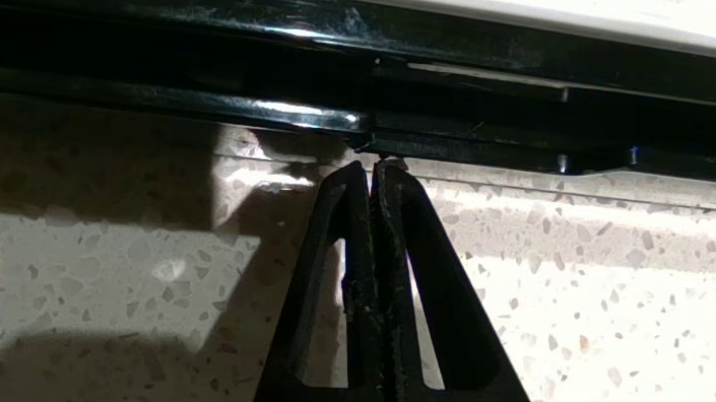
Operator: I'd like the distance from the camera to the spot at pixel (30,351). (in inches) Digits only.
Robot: 5.4
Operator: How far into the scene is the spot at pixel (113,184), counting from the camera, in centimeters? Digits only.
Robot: 14.5
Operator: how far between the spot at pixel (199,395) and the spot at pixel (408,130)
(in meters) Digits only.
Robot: 0.079
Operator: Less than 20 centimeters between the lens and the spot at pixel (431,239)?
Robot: yes
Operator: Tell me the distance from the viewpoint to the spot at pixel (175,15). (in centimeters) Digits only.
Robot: 8.5
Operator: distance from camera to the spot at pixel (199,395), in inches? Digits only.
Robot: 5.8
